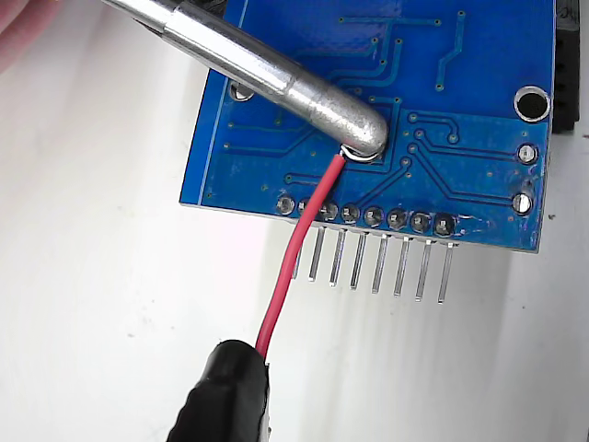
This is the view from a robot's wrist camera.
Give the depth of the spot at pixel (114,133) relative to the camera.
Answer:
About 27.9 cm from the camera.
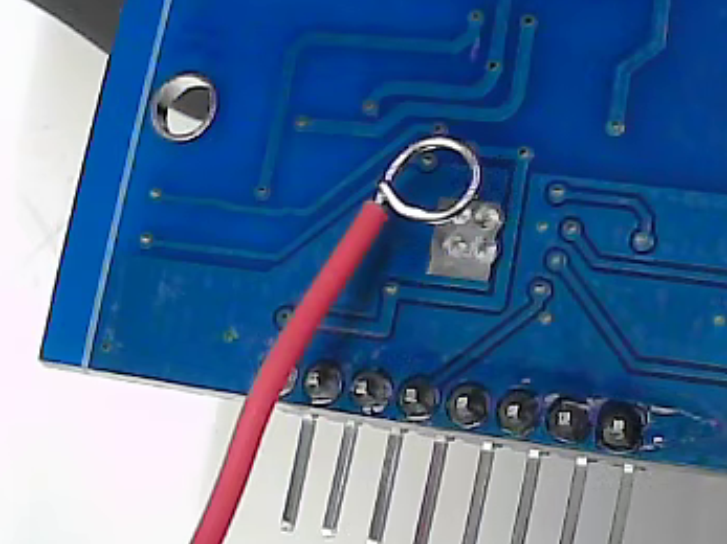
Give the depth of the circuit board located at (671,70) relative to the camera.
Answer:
About 15.0 cm from the camera.
